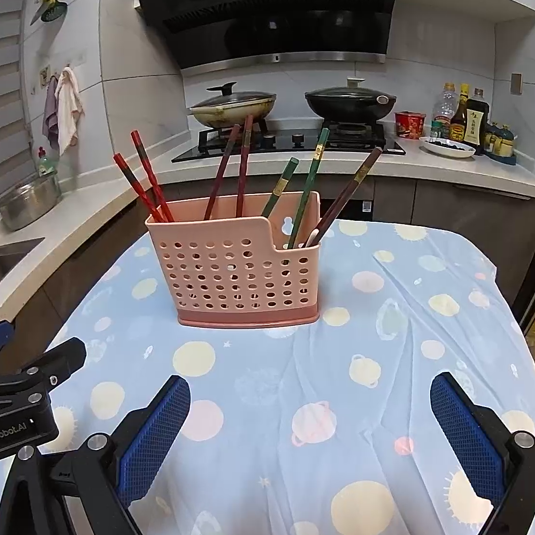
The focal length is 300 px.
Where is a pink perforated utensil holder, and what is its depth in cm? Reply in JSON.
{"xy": [227, 277], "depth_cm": 31.3}
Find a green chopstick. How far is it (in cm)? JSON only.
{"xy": [321, 148], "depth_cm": 29.6}
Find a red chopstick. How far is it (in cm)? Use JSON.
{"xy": [136, 135], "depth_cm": 26.1}
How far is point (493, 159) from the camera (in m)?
0.89
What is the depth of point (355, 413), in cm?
27.0
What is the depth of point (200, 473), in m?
0.22
